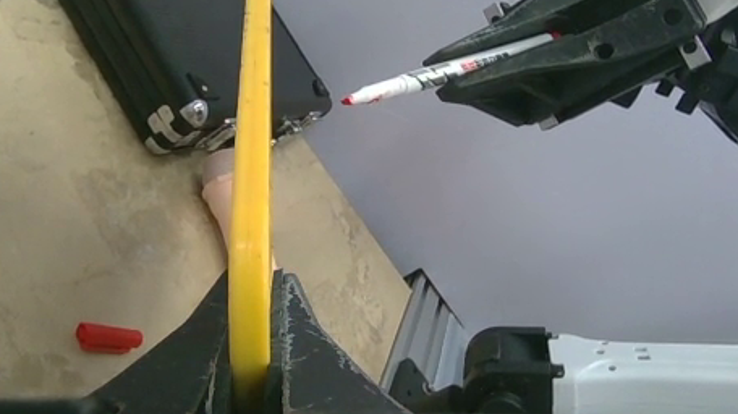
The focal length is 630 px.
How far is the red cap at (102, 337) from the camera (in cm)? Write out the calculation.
Physical span ≈ 4.1 cm
Edge pixels: (76, 337), (143, 337)
Apparent span = 143 - 76 = 67 px
Depth = focal length × physical span / apparent span = 630 × 4.1 / 67 = 38.6 cm
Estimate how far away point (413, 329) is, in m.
0.709
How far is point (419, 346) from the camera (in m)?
0.696
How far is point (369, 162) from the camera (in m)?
0.794
